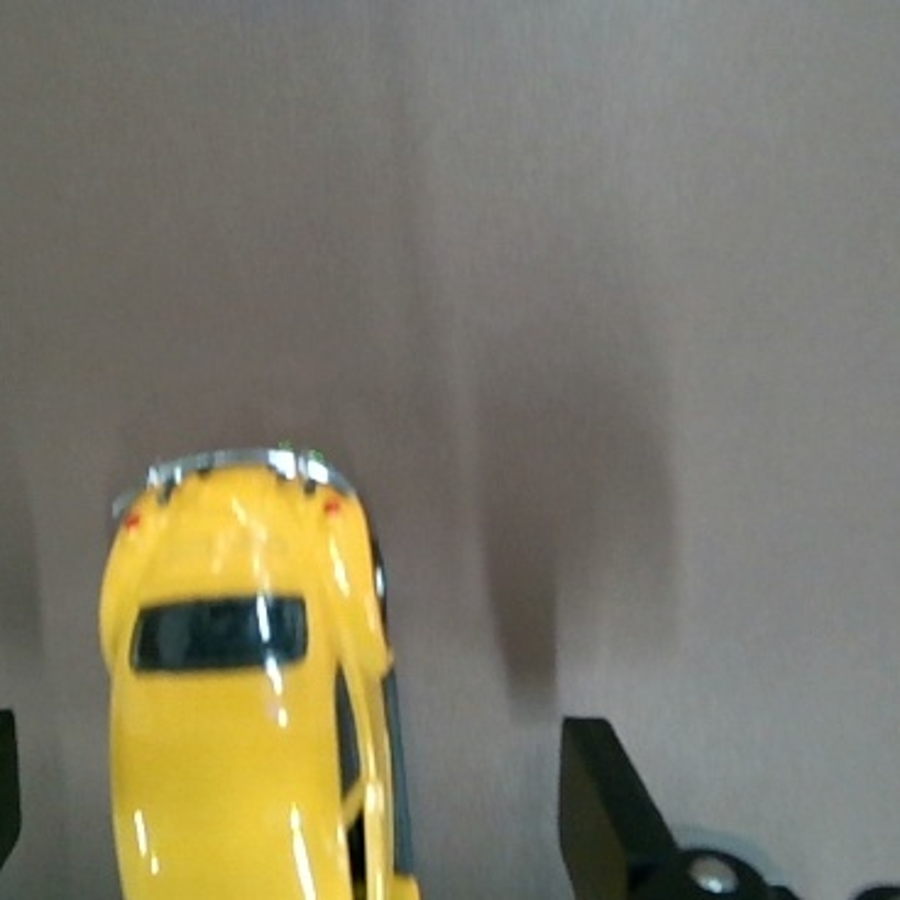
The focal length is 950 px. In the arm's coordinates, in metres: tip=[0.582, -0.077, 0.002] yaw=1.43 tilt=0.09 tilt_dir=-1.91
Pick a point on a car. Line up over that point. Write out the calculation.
Car: at (245, 749)
Where the gripper would land: (298, 739)
Gap right in the image ≈ -0.002 m
Gap up in the image ≈ 0.013 m
Image right, in the arm's axes = (cos(yaw), sin(yaw)) = (cos(1.43), sin(1.43)) = (0.140, 0.990)
Image up, in the arm's axes = (-sin(yaw), cos(yaw)) = (-0.990, 0.140)
Move = gap right × image right + gap up × image up = -0.002 × (0.140, 0.990) + 0.013 × (-0.990, 0.140) = (-0.013, 0.000) m
Goal = tip + move = (0.582, -0.077) + (-0.013, 0.000) = (0.569, -0.077) m
Distance to move = √((-0.013)² + 0.000²) = 0.013 m
Lined up already (within 0.02 m)? 0.013 < 0.02, so yes
